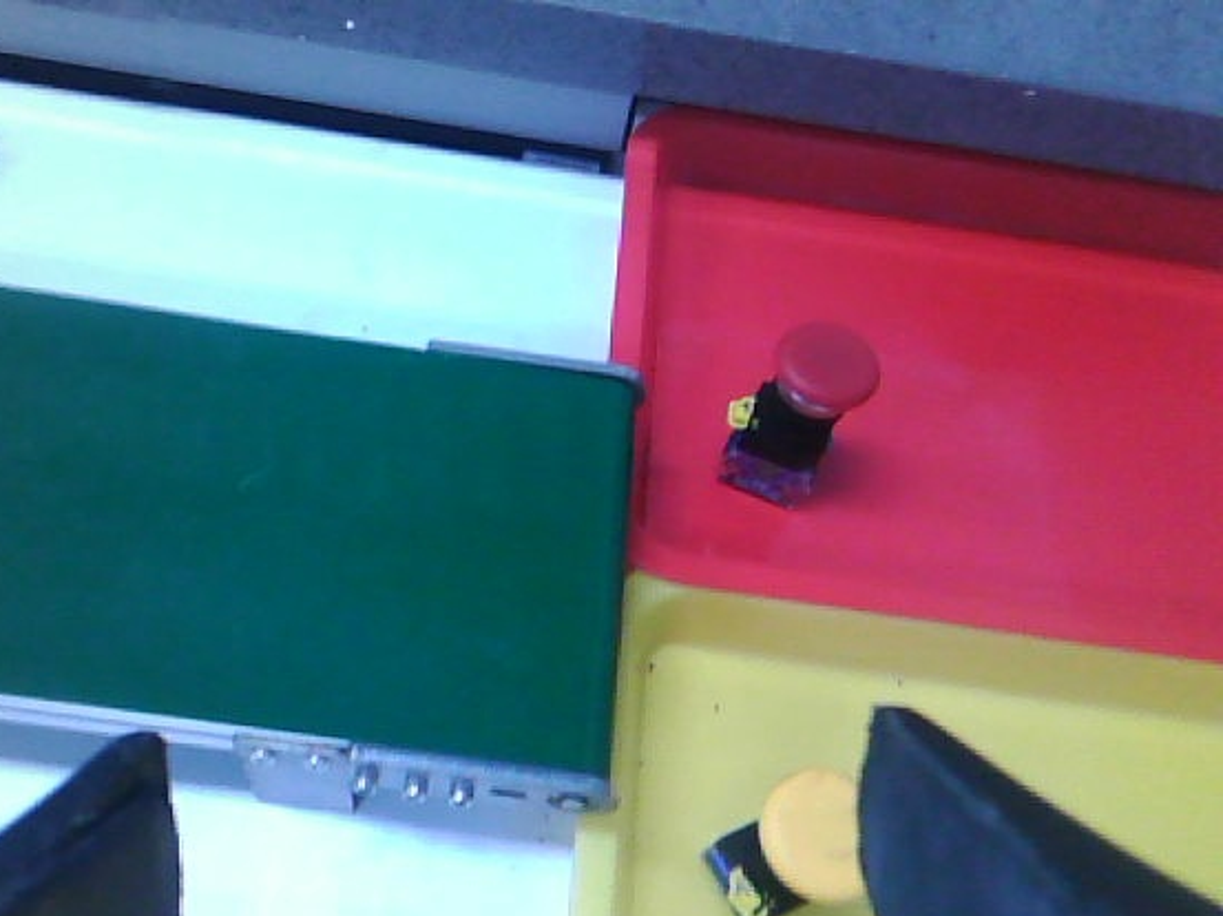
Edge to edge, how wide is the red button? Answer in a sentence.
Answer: From the image, the width of the red button is estimated at 3.6 cm.
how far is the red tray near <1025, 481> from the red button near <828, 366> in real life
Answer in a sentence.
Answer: The red tray near <1025, 481> lies at a distance from the red button near <828, 366> of about 13.4 cm.
